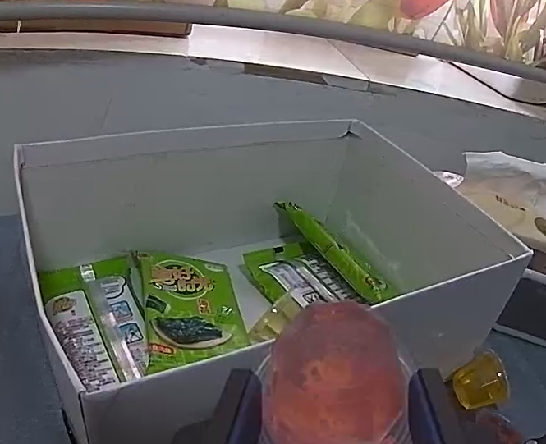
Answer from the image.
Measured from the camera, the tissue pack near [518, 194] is 0.435 metres away.
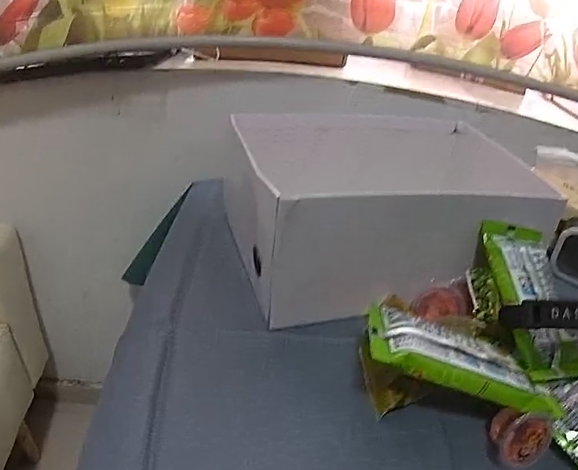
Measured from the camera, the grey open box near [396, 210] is 0.365 metres away.
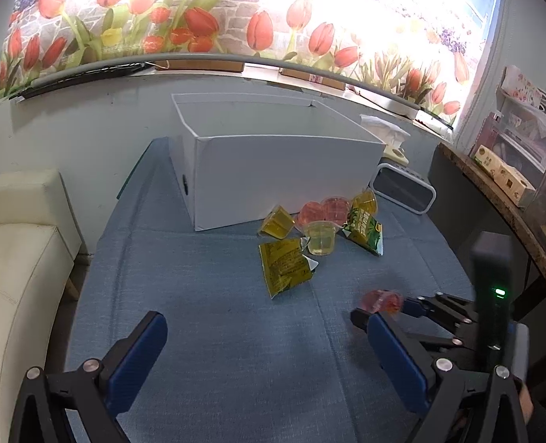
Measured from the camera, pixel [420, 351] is 0.070 metres away.
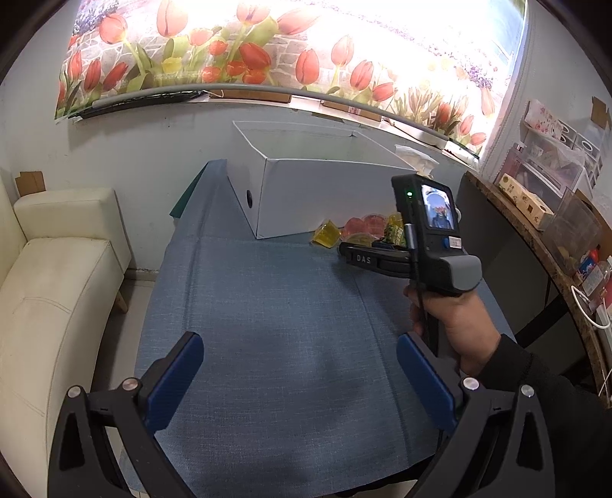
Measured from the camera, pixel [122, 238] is 0.677 metres away.
